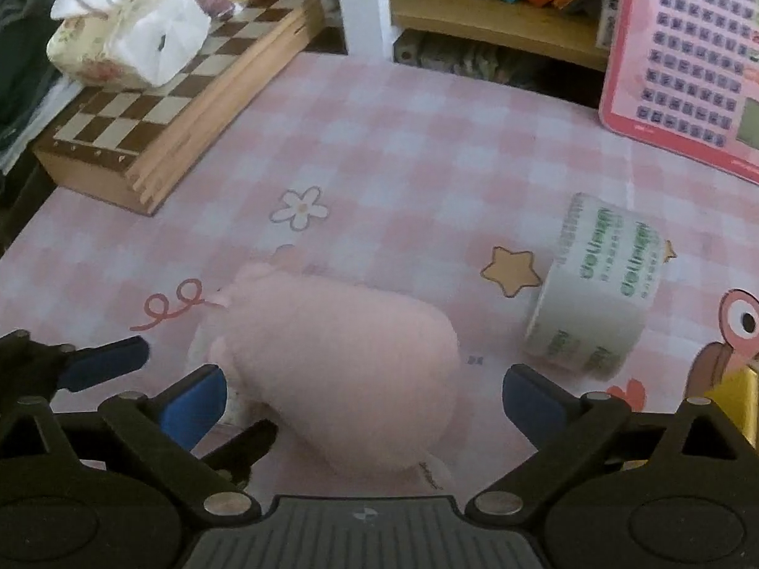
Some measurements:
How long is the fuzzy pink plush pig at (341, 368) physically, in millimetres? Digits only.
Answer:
99
